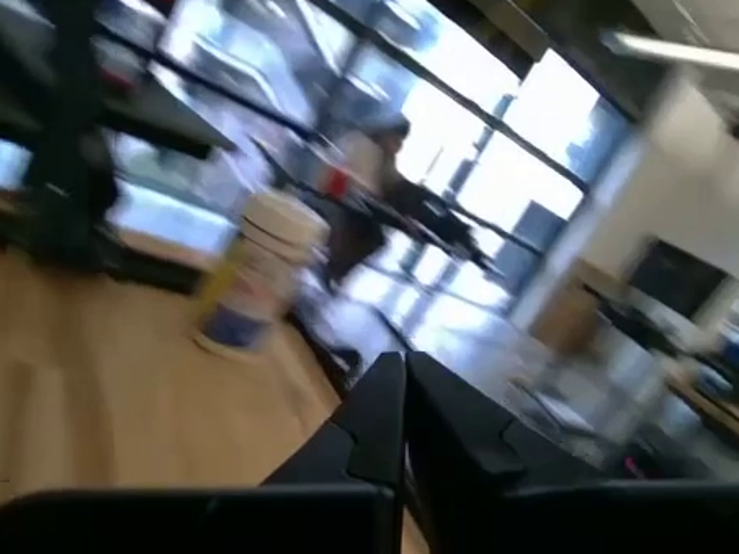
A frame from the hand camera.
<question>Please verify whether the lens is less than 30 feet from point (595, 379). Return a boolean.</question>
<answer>true</answer>
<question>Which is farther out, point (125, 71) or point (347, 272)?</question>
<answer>point (347, 272)</answer>
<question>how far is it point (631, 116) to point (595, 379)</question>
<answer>8.3 feet</answer>
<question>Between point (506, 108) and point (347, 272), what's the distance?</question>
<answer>6.9 feet</answer>
